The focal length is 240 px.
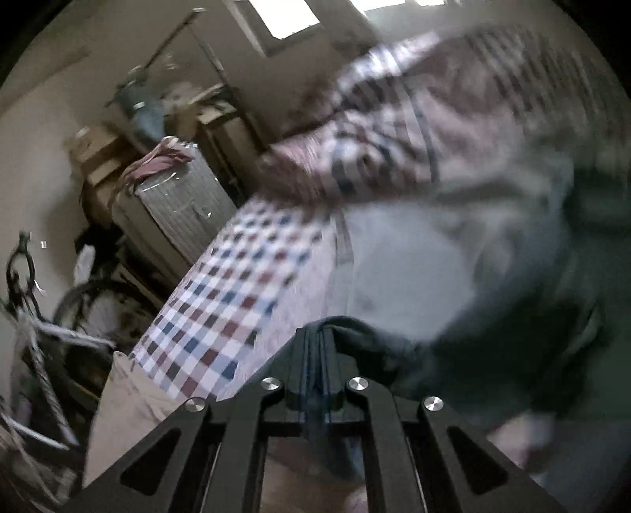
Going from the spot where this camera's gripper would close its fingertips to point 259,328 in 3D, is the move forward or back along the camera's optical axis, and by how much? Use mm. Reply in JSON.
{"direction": "forward", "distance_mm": 152}

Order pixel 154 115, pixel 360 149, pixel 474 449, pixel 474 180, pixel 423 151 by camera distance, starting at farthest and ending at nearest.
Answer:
pixel 154 115 → pixel 360 149 → pixel 423 151 → pixel 474 180 → pixel 474 449

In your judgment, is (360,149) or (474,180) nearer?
(474,180)

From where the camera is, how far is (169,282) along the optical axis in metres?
1.07

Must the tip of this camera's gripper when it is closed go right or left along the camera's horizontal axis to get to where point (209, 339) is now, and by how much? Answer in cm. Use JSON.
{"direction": "left", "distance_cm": 13.6}

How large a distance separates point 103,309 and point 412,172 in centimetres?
130.5

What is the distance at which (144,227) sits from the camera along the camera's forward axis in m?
0.74

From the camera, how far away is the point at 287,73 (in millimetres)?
851

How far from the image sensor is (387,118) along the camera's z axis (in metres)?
0.41

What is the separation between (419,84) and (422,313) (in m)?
0.52

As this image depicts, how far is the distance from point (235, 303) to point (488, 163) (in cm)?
41.5

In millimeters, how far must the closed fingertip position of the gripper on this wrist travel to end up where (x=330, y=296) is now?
147

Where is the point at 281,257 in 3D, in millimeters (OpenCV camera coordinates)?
(-46, -25, 381)

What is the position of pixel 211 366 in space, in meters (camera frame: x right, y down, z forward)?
(-0.119, 0.111, 0.259)

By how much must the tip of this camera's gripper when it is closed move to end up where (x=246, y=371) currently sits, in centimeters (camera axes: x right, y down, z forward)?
(-6.7, 6.9, 10.6)

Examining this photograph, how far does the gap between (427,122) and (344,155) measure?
0.17 metres

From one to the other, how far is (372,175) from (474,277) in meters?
0.25

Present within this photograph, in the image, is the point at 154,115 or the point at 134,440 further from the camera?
the point at 154,115

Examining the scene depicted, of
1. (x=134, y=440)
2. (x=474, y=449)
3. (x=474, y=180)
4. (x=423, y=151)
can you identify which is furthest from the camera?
(x=423, y=151)

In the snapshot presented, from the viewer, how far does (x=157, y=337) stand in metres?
0.35

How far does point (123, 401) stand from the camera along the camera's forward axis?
0.585 feet

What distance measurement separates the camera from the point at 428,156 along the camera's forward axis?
1.080 ft

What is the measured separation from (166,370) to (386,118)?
589 mm

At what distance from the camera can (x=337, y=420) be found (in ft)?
0.21

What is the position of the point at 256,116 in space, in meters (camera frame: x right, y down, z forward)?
(-0.273, -0.799, 1.025)

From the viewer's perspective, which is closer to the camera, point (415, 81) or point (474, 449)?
point (474, 449)

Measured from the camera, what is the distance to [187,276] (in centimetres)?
47.2
